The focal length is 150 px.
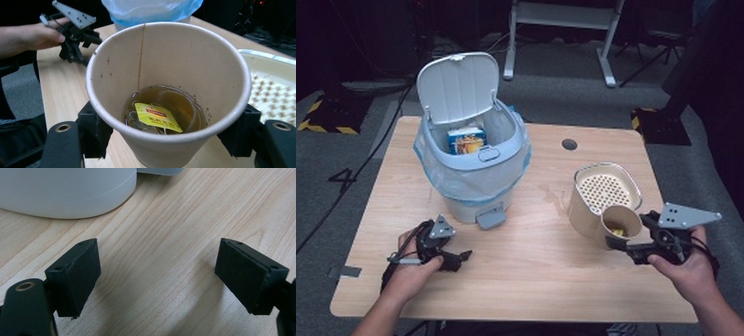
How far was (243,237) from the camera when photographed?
0.371 ft

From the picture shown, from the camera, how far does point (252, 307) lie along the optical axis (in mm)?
64

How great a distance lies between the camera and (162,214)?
12.1 cm

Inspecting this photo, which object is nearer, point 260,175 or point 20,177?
point 20,177

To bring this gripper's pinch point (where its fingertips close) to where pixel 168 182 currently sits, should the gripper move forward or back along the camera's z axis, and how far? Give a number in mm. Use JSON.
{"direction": "forward", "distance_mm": 24}

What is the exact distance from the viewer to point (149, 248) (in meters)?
0.108

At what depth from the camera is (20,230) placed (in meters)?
0.113

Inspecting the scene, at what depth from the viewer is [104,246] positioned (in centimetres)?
10.8

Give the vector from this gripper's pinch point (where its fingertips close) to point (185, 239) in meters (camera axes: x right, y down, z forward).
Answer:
(0.018, -0.011, 0.000)

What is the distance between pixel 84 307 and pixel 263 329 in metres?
0.106

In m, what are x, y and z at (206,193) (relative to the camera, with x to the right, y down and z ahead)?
(0.051, -0.051, 0.131)

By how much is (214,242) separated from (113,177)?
8.2cm

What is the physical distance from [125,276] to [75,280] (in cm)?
3.7

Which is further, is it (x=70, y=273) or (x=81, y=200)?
(x=81, y=200)

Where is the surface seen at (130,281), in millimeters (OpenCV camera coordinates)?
(-12, 19, 98)

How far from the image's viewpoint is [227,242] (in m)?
0.079

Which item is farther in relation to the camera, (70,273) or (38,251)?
(38,251)

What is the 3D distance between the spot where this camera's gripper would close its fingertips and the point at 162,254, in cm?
0.5

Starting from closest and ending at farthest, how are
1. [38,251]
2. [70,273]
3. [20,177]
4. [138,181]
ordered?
[70,273]
[20,177]
[38,251]
[138,181]

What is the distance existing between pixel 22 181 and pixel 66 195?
2.3cm

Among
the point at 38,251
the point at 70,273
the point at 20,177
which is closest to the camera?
the point at 70,273

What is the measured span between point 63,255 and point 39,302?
0.079ft

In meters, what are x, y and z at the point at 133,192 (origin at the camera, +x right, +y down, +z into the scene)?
(-0.012, -0.051, 0.129)

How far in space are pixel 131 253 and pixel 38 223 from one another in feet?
0.251

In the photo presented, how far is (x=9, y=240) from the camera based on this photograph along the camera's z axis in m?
0.109

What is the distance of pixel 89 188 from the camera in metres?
0.091

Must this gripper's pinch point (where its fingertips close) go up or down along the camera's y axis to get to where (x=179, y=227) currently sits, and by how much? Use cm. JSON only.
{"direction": "up", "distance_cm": 2.1}
